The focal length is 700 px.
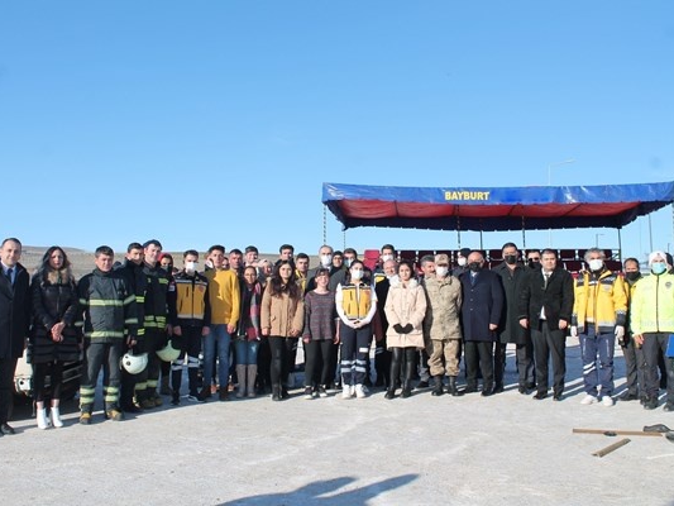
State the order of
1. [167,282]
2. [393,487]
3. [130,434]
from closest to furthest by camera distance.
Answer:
[393,487], [130,434], [167,282]

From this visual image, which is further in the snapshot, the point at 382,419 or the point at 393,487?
the point at 382,419

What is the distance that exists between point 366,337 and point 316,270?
1247 mm

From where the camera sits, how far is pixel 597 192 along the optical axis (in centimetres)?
1644

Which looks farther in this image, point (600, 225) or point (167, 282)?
point (600, 225)

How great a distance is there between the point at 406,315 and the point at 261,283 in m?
2.08

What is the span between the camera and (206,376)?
940cm

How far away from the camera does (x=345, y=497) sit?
5129 mm

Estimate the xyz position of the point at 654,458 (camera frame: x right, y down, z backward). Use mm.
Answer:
(2769, 1793, -6158)

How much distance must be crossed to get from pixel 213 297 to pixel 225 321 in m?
0.37

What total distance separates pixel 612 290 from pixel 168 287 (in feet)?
18.7

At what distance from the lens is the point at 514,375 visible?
11714 millimetres

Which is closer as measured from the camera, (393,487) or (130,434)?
(393,487)

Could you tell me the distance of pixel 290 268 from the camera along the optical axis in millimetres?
9621

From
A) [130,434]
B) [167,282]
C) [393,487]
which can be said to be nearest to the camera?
[393,487]

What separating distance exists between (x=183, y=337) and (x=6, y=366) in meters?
2.35

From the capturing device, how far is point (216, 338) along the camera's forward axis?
9.52 metres

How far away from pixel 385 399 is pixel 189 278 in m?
3.07

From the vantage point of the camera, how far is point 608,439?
272 inches

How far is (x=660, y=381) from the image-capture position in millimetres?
10115

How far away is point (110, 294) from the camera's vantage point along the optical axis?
26.4ft

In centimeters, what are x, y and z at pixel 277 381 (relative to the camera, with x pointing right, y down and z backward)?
(-80, 172, -942)

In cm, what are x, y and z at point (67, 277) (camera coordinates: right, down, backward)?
(-304, 28, -793)
